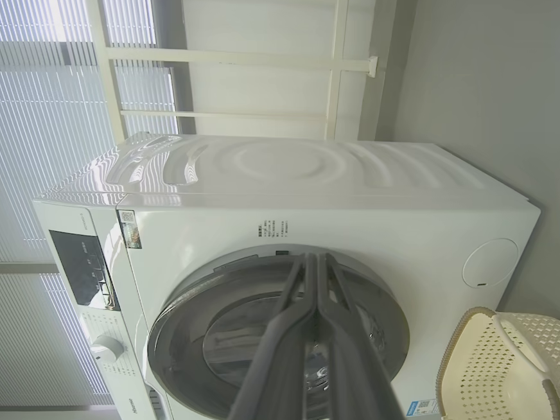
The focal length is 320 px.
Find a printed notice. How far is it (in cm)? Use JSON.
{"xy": [272, 228], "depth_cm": 48.7}
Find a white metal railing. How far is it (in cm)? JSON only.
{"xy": [335, 63], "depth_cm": 120.8}
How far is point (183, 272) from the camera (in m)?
0.510
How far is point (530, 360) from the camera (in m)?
0.399
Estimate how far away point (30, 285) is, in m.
1.710
